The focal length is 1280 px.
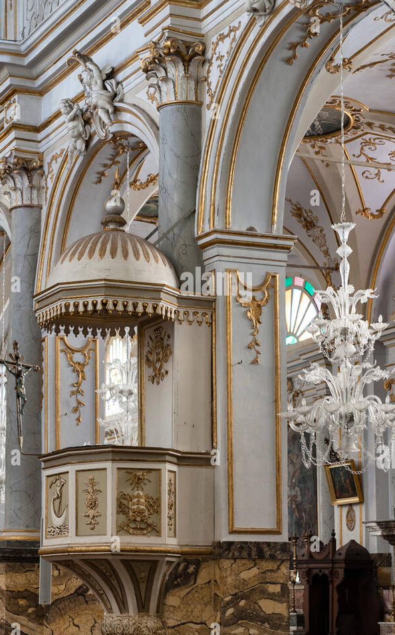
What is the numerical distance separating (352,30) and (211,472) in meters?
4.56

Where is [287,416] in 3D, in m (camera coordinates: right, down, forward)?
(0.71, 0.78, 10.05)

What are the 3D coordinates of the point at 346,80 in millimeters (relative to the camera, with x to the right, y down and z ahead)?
(1659, -2639, 14209)

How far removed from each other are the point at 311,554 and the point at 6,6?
8032 millimetres

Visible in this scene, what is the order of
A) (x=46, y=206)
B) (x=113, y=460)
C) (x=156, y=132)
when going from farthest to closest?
(x=46, y=206) → (x=156, y=132) → (x=113, y=460)

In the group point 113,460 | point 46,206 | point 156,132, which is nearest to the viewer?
point 113,460

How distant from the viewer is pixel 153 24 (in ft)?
36.3

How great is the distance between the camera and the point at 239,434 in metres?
9.88

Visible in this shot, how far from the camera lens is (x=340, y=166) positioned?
56.3 ft

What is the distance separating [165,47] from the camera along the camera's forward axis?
413 inches

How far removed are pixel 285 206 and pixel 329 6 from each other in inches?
378

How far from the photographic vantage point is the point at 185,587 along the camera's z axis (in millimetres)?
9676

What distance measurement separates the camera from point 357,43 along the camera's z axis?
12.4m

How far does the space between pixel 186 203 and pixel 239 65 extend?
1180mm

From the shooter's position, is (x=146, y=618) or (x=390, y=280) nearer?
(x=146, y=618)

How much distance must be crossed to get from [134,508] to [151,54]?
12.4 feet

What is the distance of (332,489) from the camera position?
1885 cm

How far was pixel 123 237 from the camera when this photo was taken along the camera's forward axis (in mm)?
9970

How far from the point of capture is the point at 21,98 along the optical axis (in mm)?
14122

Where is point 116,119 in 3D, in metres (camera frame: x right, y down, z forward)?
(-0.76, -1.86, 12.03)

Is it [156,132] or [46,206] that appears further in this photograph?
[46,206]

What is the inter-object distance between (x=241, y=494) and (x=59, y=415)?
3818 millimetres

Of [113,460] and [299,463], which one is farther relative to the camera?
[299,463]
